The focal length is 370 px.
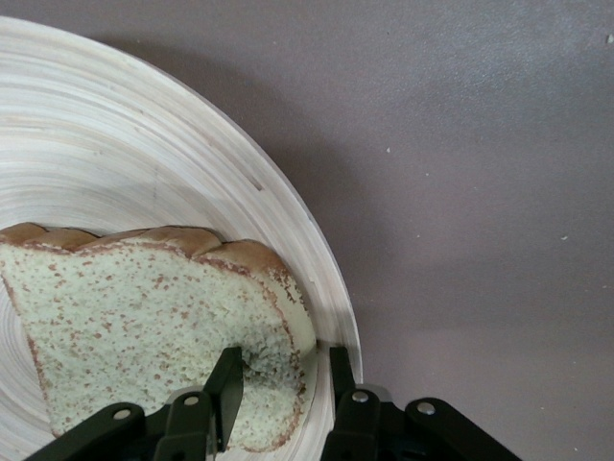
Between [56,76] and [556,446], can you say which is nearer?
[56,76]

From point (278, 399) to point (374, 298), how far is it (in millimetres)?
69

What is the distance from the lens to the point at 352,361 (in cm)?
15.5

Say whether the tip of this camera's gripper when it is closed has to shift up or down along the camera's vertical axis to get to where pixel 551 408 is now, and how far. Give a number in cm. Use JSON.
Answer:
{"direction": "down", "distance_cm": 3.8}

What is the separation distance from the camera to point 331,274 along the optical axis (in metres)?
0.144

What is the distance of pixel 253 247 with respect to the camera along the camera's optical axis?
5.92 inches

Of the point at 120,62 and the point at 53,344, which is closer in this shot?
the point at 120,62

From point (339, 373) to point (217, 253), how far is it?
0.064 metres

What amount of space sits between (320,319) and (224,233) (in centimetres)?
5.4

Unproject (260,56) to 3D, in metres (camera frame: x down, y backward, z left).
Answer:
(-0.078, -0.163, 0.022)

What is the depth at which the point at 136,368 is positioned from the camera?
166 millimetres

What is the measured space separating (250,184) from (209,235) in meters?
0.032

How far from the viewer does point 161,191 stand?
6.17 inches

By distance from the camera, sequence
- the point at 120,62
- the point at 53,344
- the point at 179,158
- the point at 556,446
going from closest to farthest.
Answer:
1. the point at 120,62
2. the point at 179,158
3. the point at 53,344
4. the point at 556,446

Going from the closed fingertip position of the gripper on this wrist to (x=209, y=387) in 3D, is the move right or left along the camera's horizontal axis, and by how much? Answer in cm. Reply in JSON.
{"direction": "left", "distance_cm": 2.3}

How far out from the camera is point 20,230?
0.528 ft

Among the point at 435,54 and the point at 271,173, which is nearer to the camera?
the point at 271,173

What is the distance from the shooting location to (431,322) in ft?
0.634

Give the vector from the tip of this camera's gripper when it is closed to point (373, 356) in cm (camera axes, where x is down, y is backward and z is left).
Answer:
(0.8, -3.8, -4.6)

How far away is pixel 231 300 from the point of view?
146mm

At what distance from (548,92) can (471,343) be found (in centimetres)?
12.6

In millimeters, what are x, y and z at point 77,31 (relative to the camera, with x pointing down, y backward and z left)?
(-90, -165, 104)

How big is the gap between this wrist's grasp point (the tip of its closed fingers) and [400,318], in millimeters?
67

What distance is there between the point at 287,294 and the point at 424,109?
0.101 meters

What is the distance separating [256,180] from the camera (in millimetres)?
138

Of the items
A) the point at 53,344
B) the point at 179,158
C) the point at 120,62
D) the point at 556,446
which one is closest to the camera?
the point at 120,62

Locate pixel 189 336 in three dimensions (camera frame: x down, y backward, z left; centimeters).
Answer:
(4.4, -15.6, 5.1)
